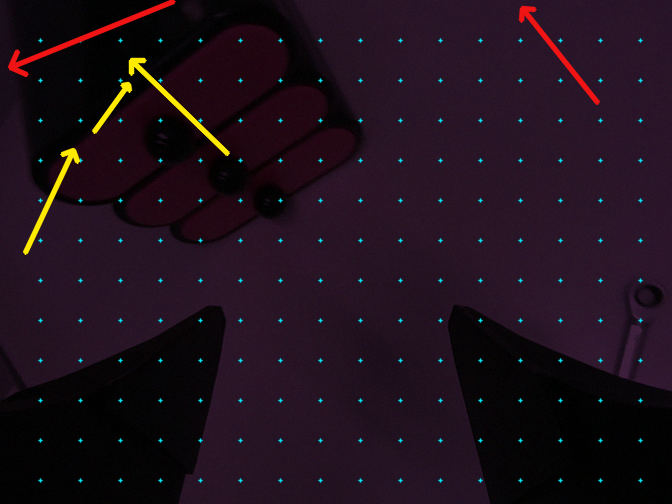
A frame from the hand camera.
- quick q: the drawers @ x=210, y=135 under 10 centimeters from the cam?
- no
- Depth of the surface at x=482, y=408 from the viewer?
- Looks like 11.7 centimeters.
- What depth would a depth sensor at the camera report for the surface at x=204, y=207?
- Looks like 34.3 centimeters.
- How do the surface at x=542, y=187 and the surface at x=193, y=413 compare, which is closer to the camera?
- I'd say the surface at x=193, y=413.
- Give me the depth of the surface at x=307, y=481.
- The camera is 32.3 centimeters from the surface at x=307, y=481.
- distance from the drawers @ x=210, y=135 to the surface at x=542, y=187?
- Around 24.1 centimeters.
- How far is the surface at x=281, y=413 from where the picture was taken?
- Estimated at 34.4 centimeters.
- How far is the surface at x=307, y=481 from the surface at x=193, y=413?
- I'd say 24.3 centimeters.
